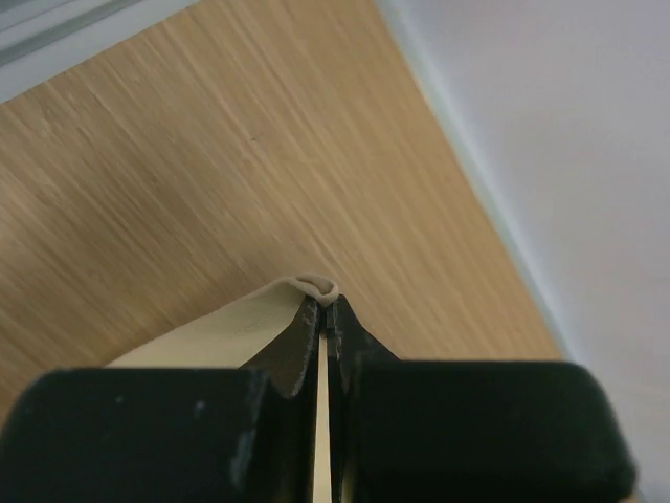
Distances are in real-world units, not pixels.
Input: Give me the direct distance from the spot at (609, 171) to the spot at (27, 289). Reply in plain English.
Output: Around 51.1cm, point to point.
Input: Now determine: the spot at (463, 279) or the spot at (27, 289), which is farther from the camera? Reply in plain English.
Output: That would be the spot at (463, 279).
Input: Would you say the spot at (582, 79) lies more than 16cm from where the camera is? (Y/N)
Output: Y
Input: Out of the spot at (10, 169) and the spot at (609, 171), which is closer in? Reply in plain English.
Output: The spot at (10, 169) is closest.
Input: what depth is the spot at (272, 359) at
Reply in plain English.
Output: I'd estimate 8.9cm.
